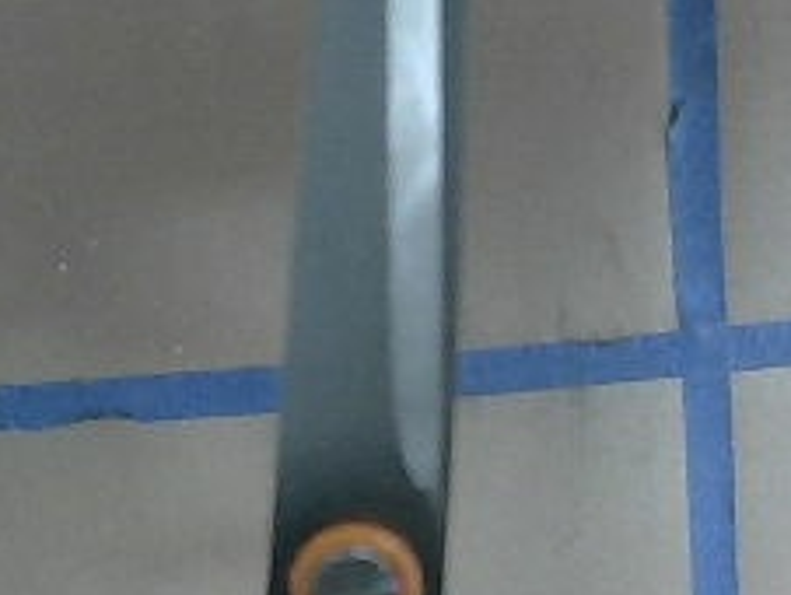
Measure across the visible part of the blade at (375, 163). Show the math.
Physical size ≈ 1.3 cm
Opposite edges: (307, 161), (454, 166)
Apparent size = sqrt((454 - 307)^2 + (166 - 161)^2) = 147 px
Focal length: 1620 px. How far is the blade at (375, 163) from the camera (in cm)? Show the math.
Distance = focal length * physical size / apparent size = 1620 * 1.3 / 147 = 14.3 cm
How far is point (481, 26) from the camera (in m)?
0.316
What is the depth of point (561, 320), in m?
0.328
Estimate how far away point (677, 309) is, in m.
0.328
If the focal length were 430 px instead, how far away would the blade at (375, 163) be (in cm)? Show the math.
Distance = focal length * physical size / apparent size = 430 * 1.3 / 147 = 3.8 cm
